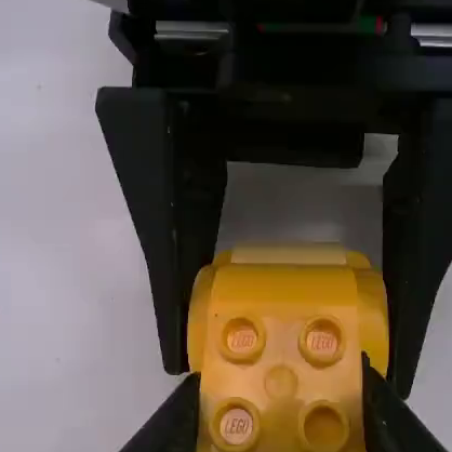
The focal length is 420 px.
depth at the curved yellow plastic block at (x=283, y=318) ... 89 mm
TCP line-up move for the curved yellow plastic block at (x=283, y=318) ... right by 0 mm, up by 19 mm
